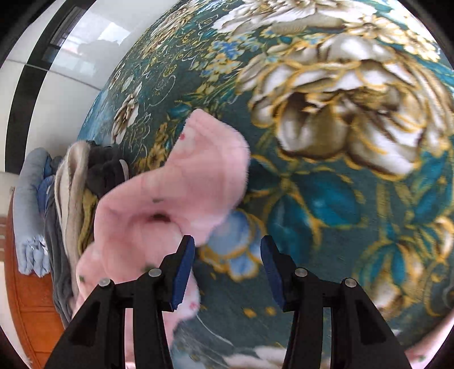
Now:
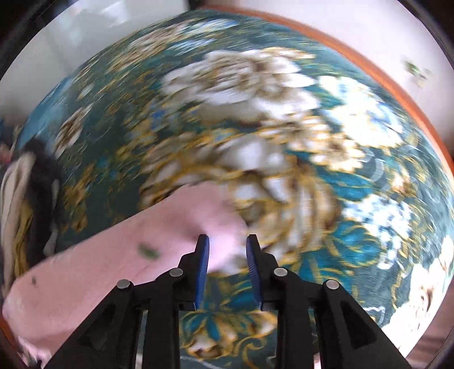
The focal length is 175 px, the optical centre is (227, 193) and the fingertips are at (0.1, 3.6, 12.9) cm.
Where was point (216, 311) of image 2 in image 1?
[402, 234]
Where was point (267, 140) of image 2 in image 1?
[359, 36]
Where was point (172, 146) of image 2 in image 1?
[266, 59]
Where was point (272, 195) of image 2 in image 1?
[400, 78]
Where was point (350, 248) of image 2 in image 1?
out of view
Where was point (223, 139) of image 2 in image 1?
[319, 41]
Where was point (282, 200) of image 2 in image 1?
[409, 83]
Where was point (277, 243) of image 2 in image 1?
[428, 126]
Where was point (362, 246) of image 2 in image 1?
out of view
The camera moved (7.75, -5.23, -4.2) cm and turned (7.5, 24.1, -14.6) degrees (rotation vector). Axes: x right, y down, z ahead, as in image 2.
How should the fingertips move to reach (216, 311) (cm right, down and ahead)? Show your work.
Same point in image 1: (402, 234)
Lens distortion: too large to triangulate
Estimated depth: about 14.2 cm
Right of the camera: about -1.1 cm
Down from the camera: about 11.5 cm
From the fingertips = (right, down, depth) - fingertips = (-1.1, 11.5, 14.2) - (0.1, 3.6, 12.9) = (-1.2, 7.9, 1.3) cm
Between the fingers? no
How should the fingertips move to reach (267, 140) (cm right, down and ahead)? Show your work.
Same point in image 1: (359, 36)
Lens distortion: too large to triangulate
Estimated depth: about 20.2 cm
Right of the camera: about 4.8 cm
Down from the camera: about -6.4 cm
From the fingertips = (right, down, depth) - fingertips = (4.8, -6.4, 20.2) - (0.1, 3.6, 12.9) = (4.7, -10.0, 7.3) cm
Between the fingers? no
